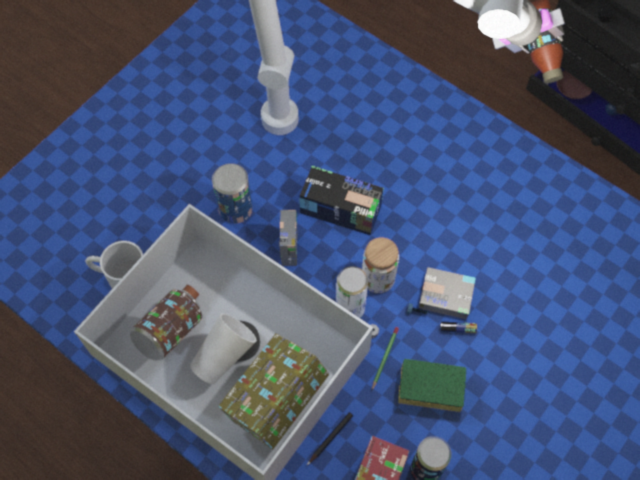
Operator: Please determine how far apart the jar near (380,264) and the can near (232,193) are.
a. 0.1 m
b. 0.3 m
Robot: b. 0.3 m
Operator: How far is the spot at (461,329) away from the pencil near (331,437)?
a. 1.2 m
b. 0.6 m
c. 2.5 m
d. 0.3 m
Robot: d. 0.3 m
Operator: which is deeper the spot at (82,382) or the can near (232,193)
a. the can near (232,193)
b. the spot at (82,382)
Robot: b. the spot at (82,382)
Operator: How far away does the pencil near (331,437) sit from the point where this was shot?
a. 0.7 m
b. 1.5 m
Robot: b. 1.5 m
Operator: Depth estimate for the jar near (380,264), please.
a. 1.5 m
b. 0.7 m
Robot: a. 1.5 m
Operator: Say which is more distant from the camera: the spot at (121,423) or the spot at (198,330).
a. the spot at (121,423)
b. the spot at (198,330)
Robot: a. the spot at (121,423)
